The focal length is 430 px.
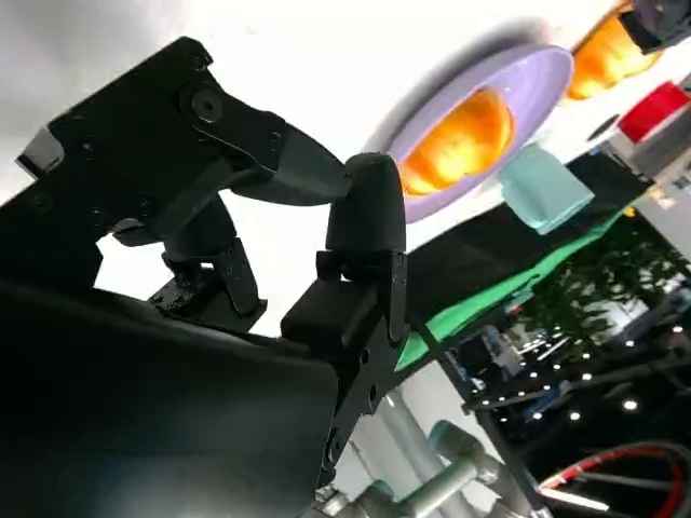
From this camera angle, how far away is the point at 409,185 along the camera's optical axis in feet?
1.090

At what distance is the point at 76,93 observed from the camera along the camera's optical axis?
0.488 feet

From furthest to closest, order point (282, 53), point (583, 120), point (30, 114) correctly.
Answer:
1. point (583, 120)
2. point (282, 53)
3. point (30, 114)

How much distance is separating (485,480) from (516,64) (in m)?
1.480

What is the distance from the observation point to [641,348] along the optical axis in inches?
178.85

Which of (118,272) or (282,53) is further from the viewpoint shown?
(118,272)

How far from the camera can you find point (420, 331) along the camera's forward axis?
0.913m

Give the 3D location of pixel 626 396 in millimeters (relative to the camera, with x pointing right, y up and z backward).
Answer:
(3108, -1484, -4636)

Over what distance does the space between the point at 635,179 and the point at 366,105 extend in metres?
1.069

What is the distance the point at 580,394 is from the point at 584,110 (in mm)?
5285

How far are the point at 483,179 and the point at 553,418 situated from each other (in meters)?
5.505

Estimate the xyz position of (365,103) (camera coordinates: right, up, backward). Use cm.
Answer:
(1.2, 9.6, -25.4)

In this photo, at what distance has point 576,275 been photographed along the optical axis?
403.7cm

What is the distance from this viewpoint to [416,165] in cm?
31.4

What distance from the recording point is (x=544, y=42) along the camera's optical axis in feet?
1.065

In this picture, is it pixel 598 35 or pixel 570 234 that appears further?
pixel 570 234

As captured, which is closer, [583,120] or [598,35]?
[598,35]

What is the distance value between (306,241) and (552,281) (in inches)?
169.13

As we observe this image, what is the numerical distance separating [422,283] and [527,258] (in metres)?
0.250

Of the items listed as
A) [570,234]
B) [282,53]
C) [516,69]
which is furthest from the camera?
[570,234]

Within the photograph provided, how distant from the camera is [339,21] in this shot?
18.9 centimetres

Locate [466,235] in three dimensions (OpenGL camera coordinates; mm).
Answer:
(288, 65, -1007)

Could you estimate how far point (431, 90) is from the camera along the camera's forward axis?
285mm
